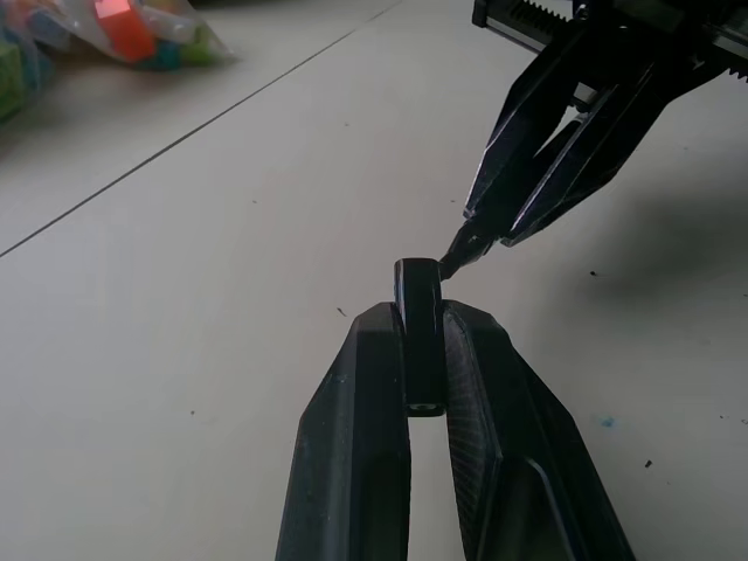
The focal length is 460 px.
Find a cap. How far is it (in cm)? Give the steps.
Location: (418, 332)
Endpoints: (415, 259), (424, 416)
Apparent size = √((424 - 415)² + (416 - 259)²) = 157 px
Actual size ≈ 3.3 cm
Distance = focal length · actual size / apparent size = 460 · 3.3 / 157 = 9.7 cm
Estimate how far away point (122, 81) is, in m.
0.258
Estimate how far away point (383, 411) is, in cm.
6.4
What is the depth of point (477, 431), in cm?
6.6
